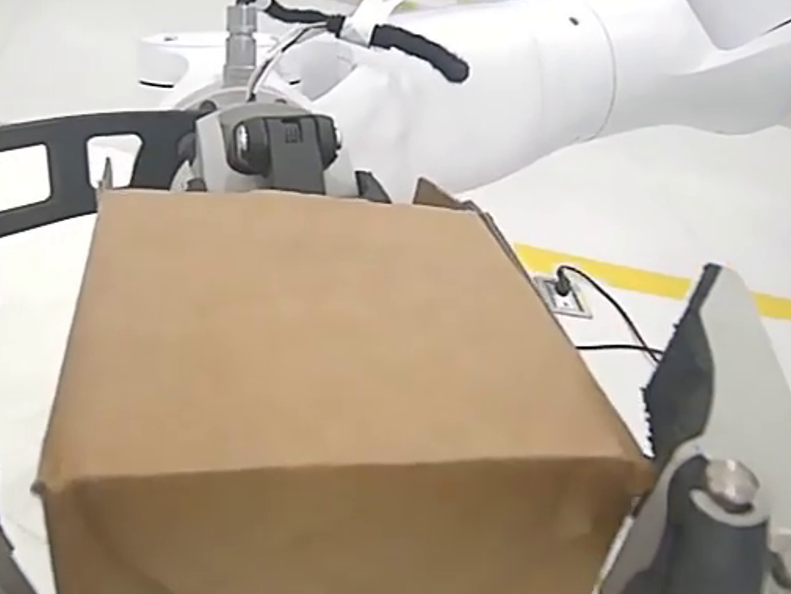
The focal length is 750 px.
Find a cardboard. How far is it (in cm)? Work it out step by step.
Pixel: (337, 470)
Edges: (43, 451), (646, 460)
Size in the image = sqrt((646 - 43)^2 + (460 - 451)^2) = 603 px
Actual size ≈ 7.4 cm
Depth = focal length * actual size / size in the image = 750 * 7.4 / 603 = 9.2 cm
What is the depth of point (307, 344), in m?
0.10
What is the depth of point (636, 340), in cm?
167.5
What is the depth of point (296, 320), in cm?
10.9
